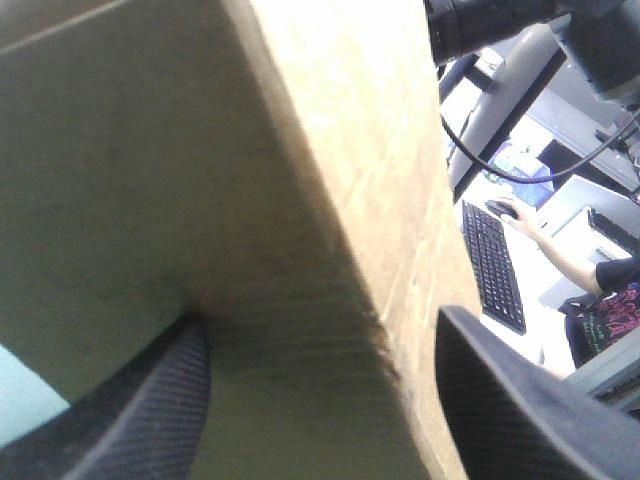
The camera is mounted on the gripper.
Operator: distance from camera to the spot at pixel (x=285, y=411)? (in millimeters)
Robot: 134
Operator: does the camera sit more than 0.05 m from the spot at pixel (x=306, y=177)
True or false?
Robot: True.
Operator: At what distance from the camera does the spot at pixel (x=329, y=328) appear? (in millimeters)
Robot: 111
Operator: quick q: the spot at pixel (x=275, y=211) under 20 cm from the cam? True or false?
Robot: True.
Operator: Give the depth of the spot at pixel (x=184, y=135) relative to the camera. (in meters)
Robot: 0.09
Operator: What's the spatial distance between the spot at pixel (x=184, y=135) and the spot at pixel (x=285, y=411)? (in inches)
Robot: 3
